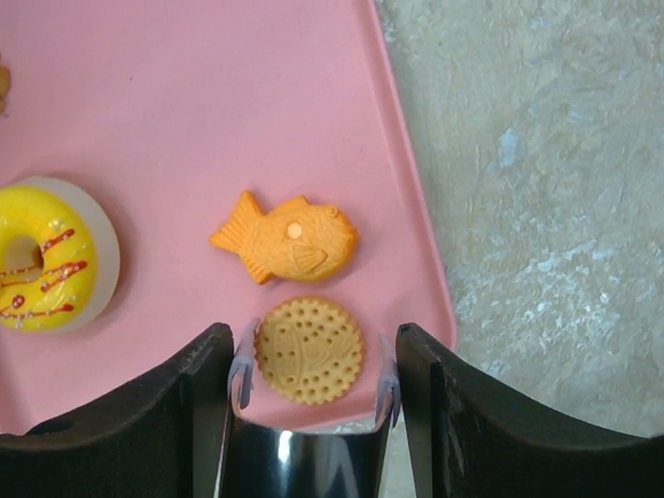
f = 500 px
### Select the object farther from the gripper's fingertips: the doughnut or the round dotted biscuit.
doughnut

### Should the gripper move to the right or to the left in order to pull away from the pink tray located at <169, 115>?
right

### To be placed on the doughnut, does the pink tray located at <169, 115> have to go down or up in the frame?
down

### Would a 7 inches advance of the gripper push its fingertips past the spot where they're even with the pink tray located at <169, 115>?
Yes

